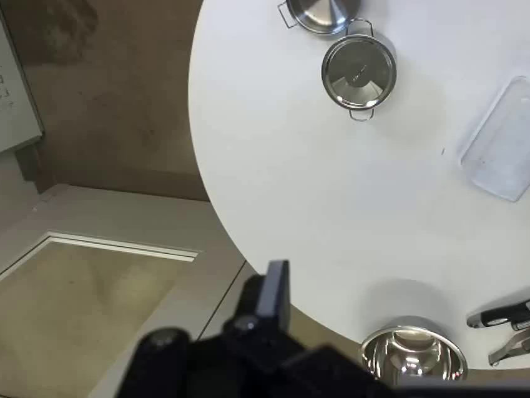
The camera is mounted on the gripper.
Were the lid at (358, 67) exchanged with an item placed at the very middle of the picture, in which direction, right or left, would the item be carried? right
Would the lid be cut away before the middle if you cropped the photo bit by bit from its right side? yes
